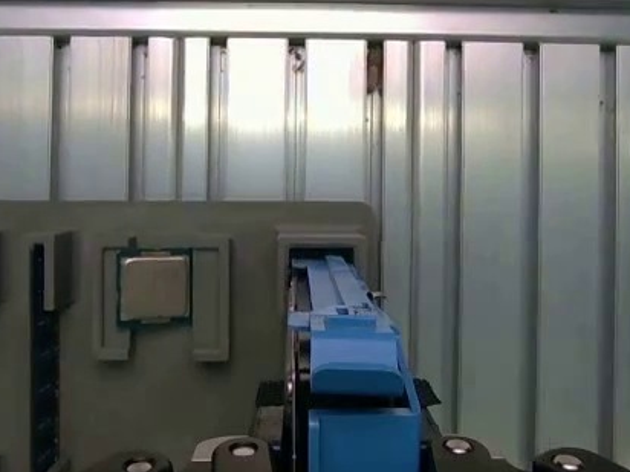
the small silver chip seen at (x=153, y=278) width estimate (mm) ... 32
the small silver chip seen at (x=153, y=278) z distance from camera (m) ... 0.29
